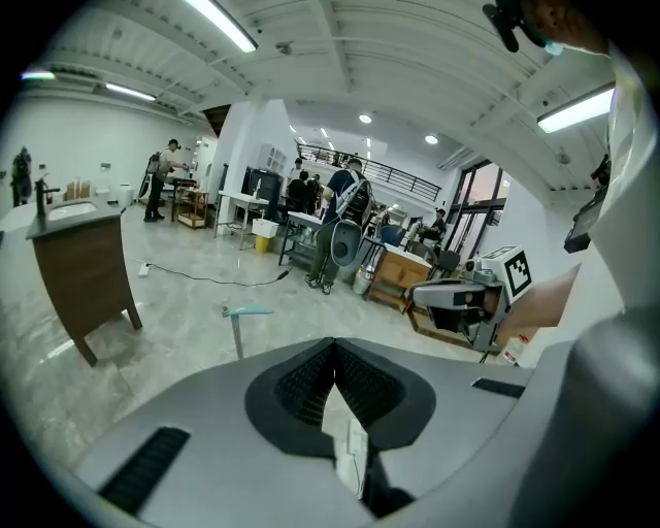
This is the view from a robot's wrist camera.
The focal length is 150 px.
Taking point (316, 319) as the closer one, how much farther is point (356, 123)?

approx. 12 ft

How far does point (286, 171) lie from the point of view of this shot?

approx. 15 ft

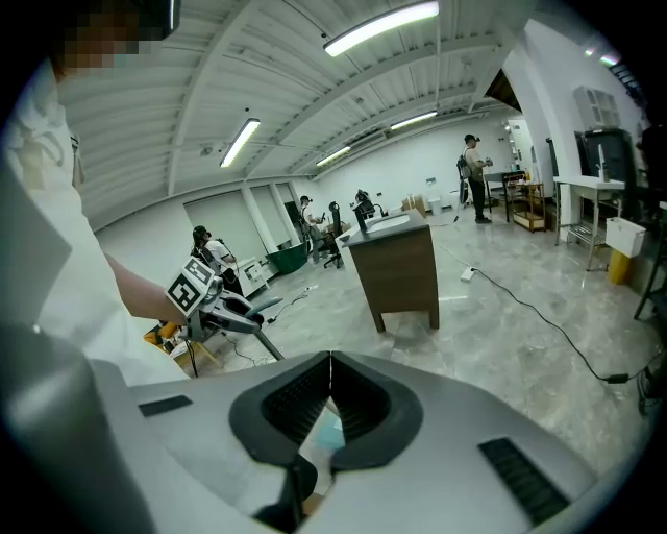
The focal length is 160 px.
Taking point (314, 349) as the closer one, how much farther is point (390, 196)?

approx. 10 ft

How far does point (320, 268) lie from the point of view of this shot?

approx. 11 ft

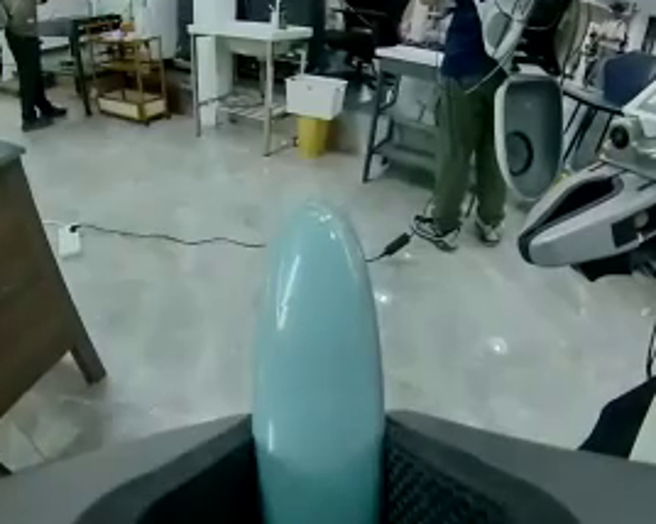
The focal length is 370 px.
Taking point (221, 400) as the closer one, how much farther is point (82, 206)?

approx. 2 ft

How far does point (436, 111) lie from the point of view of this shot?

approx. 5 ft

